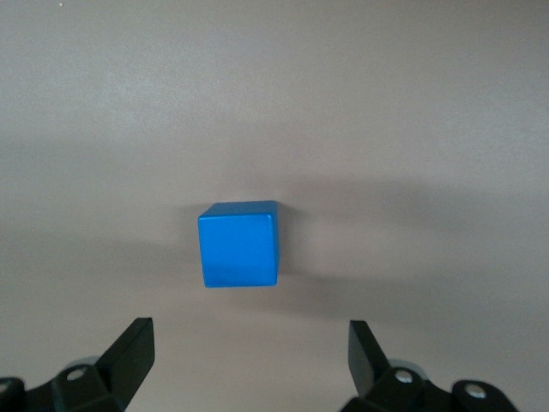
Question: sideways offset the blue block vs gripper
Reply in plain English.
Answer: The left/right gap between the gripper fingers and the blue block measures 1.4 cm to the left.

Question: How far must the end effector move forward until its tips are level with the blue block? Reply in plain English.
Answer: To be level with the blue block, the gripper must still advance 5.4 cm.

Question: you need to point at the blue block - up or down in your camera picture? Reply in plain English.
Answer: From the wrist cam's viewpoint, getting the tool on the blue block means going up.

